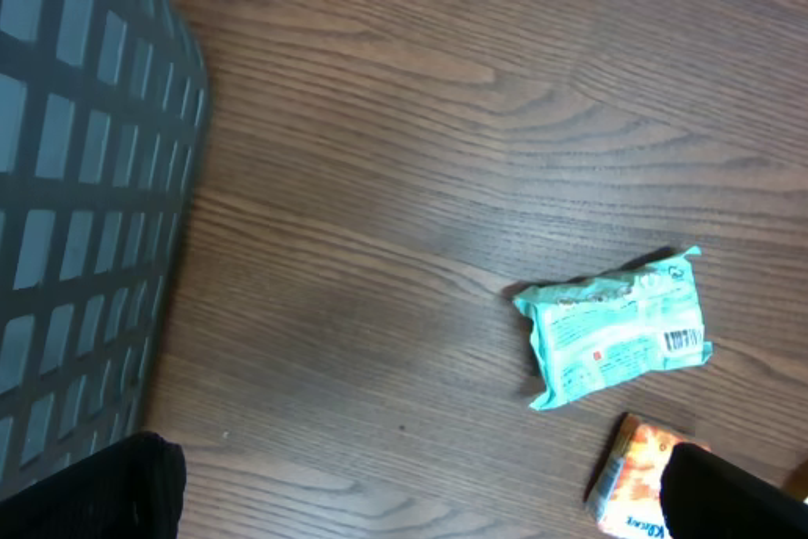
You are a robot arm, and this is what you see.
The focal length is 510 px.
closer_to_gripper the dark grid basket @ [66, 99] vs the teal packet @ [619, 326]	The dark grid basket.
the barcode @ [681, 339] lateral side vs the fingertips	Right.
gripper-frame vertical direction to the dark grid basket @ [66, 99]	Up.
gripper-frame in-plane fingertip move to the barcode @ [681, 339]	Right: 16.4 cm / down: 9.9 cm.
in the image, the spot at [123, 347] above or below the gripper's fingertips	Above.
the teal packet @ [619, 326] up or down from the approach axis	Down.
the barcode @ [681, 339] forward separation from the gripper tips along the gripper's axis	20.1 cm.
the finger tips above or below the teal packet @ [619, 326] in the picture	Below.
